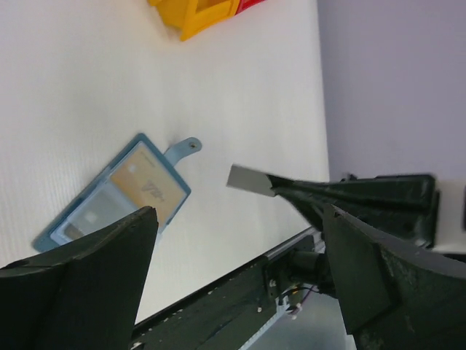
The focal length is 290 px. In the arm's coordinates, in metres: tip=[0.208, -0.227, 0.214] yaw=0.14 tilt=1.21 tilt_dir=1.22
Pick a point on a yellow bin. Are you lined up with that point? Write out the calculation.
Yellow bin: pixel (191, 16)
Where the gripper would land if lowered vertically: (82, 207)
Gap right in the image ~ 0.090 m
Gap up in the image ~ 0.222 m
Image right, in the arm's axes = (cos(yaw), sin(yaw)) = (cos(0.14), sin(0.14)) = (0.990, 0.140)
Image up, in the arm's axes = (-sin(yaw), cos(yaw)) = (-0.140, 0.990)
Move = gap right * image right + gap up * image up = 0.090 * (0.990, 0.140) + 0.222 * (-0.140, 0.990) = (0.058, 0.232) m
Target = tip + move = (0.208, -0.227) + (0.058, 0.232) = (0.266, 0.005) m
Distance to move = sqrt(0.058**2 + 0.232**2) = 0.239 m
Lined up (within 0.02 m)? 0.239 >= 0.02, so no
